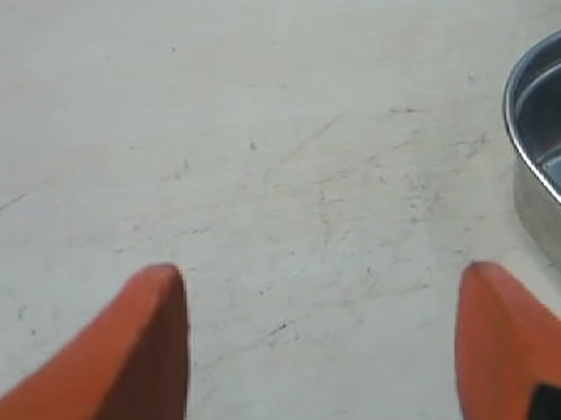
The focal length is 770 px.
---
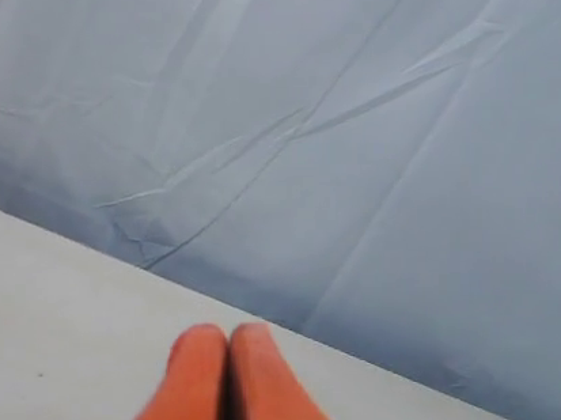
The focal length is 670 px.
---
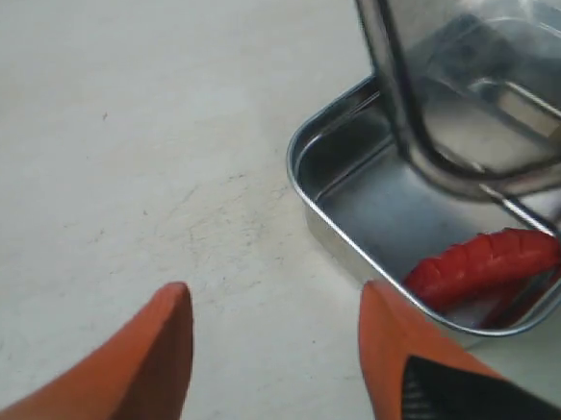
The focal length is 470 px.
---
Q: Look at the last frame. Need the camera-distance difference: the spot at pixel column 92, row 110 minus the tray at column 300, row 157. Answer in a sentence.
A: How much farther the spot at pixel column 92, row 110 is than the tray at column 300, row 157 from the camera: 0.098 m.
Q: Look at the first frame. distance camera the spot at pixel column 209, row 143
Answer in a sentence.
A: The spot at pixel column 209, row 143 is at a depth of 0.330 m.
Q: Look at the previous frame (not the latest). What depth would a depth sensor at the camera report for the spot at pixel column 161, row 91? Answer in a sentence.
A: The camera's distance to the spot at pixel column 161, row 91 comes out to 0.702 m.
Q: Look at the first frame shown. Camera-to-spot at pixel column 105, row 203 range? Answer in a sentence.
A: The depth of the spot at pixel column 105, row 203 is 0.321 m.
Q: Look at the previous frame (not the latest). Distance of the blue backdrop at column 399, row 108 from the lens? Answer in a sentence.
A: Relative to the camera, the blue backdrop at column 399, row 108 sits at a depth of 0.758 m.
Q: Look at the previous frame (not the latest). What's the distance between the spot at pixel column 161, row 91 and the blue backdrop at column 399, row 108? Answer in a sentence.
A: The 3D distance between the spot at pixel column 161, row 91 and the blue backdrop at column 399, row 108 comes to 0.263 m.
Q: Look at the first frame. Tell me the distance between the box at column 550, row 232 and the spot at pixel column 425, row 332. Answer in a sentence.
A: The box at column 550, row 232 and the spot at pixel column 425, row 332 are 0.057 m apart.
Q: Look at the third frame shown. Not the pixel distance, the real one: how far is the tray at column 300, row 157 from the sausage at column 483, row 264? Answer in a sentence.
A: As the crow flies, the tray at column 300, row 157 to the sausage at column 483, row 264 is 0.112 m.
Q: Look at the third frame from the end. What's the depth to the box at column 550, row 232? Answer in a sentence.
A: The depth of the box at column 550, row 232 is 0.265 m.
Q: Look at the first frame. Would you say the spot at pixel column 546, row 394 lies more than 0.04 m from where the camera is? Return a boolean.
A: true
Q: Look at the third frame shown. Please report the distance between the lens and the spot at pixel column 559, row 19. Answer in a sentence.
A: Looking through the camera, the spot at pixel column 559, row 19 is about 0.304 m away.
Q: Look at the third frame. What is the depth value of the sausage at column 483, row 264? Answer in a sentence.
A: The depth at the sausage at column 483, row 264 is 0.251 m.
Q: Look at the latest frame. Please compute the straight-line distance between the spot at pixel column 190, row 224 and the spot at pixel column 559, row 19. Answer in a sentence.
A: The 3D distance between the spot at pixel column 190, row 224 and the spot at pixel column 559, row 19 comes to 0.271 m.
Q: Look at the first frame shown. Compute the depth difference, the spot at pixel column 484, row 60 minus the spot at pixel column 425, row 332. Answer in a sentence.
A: Depth-wise, the spot at pixel column 484, row 60 exceeds the spot at pixel column 425, row 332 by 0.056 m.
